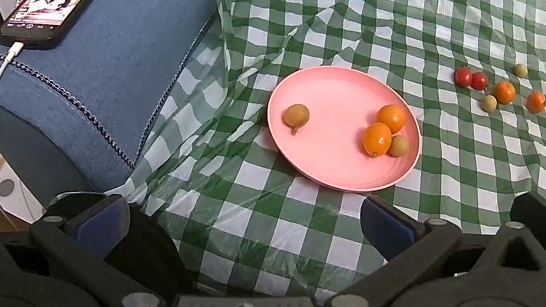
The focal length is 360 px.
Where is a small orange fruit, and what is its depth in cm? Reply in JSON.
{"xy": [377, 139], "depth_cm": 40.2}
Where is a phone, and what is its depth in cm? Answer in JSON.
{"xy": [42, 20], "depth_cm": 29.3}
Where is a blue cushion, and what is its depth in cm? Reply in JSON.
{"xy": [93, 93], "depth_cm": 29.4}
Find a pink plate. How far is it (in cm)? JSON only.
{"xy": [342, 100], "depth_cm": 47.4}
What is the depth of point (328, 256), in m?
0.339
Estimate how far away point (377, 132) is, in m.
0.405
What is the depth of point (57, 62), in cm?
28.3
